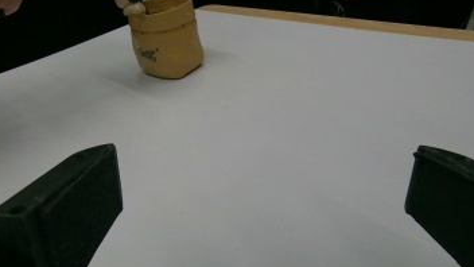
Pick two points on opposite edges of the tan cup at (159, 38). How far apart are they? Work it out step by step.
Physical span ≈ 7.4 cm
Edge pixels: (134, 44), (197, 30)
Span in pixels = √((197 - 134)² + (44 - 30)²) = 65 px
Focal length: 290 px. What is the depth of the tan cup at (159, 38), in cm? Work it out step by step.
Distance from the camera = focal length · physical span / span in pixels = 290 · 7.4 / 65 = 33.0 cm
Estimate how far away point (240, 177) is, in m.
0.210
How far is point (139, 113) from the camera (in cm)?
29.7
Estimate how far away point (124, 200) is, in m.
0.208
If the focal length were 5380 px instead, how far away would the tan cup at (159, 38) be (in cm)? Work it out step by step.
Distance from the camera = focal length · physical span / span in pixels = 5380 · 7.4 / 65 = 612.5 cm
